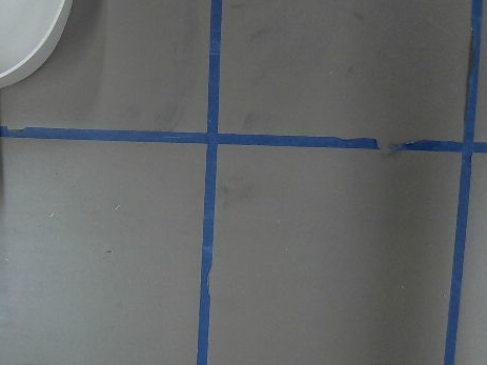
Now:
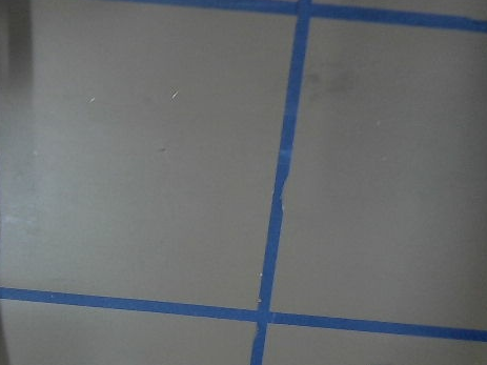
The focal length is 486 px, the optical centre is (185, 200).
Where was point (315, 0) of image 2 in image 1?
[220, 131]
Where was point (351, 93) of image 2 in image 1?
[255, 199]
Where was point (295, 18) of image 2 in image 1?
[206, 145]
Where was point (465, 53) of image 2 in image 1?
[339, 164]
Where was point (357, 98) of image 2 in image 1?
[260, 203]
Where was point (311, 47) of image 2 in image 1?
[220, 167]
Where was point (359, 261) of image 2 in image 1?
[277, 334]
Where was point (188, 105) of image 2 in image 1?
[128, 215]
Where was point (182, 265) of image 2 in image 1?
[131, 346]
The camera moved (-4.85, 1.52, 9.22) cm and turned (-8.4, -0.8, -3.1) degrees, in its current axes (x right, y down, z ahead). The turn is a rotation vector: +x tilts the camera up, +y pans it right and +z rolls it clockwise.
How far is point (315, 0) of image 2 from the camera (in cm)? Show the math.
Match in image 1: (220, 131)
Lens distortion: small
With the camera's turn undone = (220, 131) rotated by (8.4, 0.8, 3.1) degrees = (234, 58)
Shift in x = 234 − 315 = -81 px
Pixels from centre = 234 − 185 = 49 px
Depth = (focal length × move right − pixels from centre × move ahead) / shift = (486 × (-4.85) − 49 × 9.22) / (-81) = (-2357.1 − 451.78) / (-81) = -2808.88 / (-81) = 34.7 cm
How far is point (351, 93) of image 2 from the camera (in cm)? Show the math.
Match in image 1: (255, 199)
Lens distortion: small
With the camera's turn undone = (255, 199) rotated by (8.4, 0.8, 3.1) degrees = (265, 131)
Shift in x = 265 − 351 = -86 px
Pixels from centre = 265 − 185 = 80 px
Depth = (focal length × move right − pixels from centre × move ahead) / shift = (486 × (-4.85) − 80 × 9.22) / (-86) = (-2357.1 − 737.6) / (-86) = -3094.7 / (-86) = 36.0 cm
